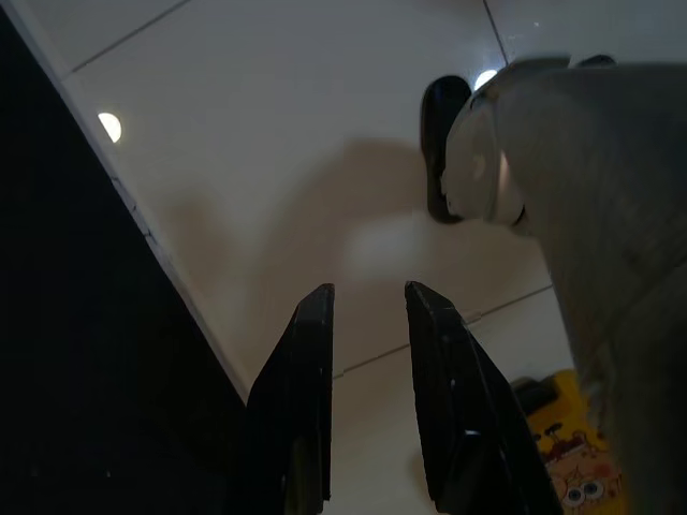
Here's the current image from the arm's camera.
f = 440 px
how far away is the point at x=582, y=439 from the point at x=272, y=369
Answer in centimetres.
65.4 centimetres

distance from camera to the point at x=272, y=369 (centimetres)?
7.8 centimetres

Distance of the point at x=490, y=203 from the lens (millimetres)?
255 millimetres

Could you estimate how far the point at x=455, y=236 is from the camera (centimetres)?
60.6 centimetres

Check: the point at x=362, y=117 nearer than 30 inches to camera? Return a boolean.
True

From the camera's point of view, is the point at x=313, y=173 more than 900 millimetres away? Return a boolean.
False

